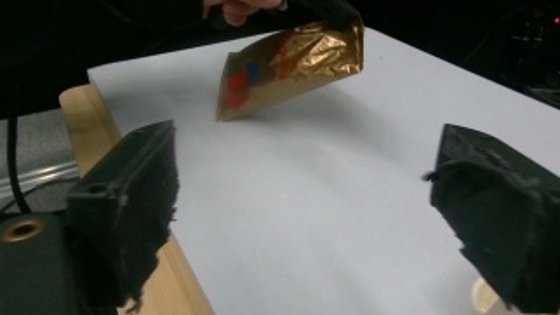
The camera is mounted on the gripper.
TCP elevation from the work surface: 0.182 m
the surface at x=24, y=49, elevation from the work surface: 0.116 m
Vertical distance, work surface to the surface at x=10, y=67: 0.103 m
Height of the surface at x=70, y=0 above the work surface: 0.151 m
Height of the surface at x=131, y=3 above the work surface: 0.144 m
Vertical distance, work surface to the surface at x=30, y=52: 0.113 m
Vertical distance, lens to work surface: 0.251 m
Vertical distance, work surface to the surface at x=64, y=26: 0.129 m
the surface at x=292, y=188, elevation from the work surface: 0.000 m
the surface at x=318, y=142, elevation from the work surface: 0.000 m
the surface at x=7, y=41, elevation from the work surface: 0.126 m
